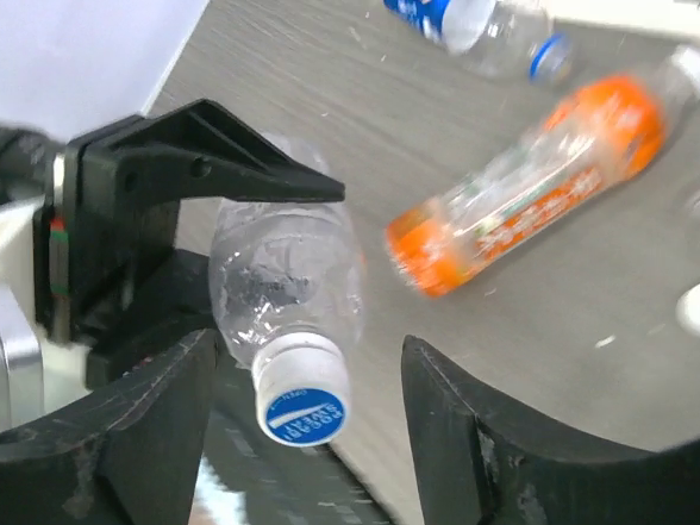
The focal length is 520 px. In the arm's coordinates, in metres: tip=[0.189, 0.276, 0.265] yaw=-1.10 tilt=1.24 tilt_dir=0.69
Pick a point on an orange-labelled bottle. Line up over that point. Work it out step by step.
Orange-labelled bottle: pixel (523, 183)
Going straight down, the gripper lands at: (332, 353)
Gap right in the picture ≈ 0.038 m
Gap up in the picture ≈ 0.124 m
Picture right, in the arm's axes = (cos(yaw), sin(yaw)) = (cos(-1.10), sin(-1.10)) = (0.454, -0.891)
Picture up, in the arm's axes = (-sin(yaw), cos(yaw)) = (0.891, 0.454)
Move = gap right * picture right + gap up * picture up = 0.038 * (0.454, -0.891) + 0.124 * (0.891, 0.454) = (0.128, 0.022) m
New position = tip + move = (0.189, 0.276) + (0.128, 0.022) = (0.317, 0.298) m
Length of the move = sqrt(0.128^2 + 0.022^2) = 0.130 m
Lined up to begin with (within 0.02 m)? 0.130 >= 0.02, so no
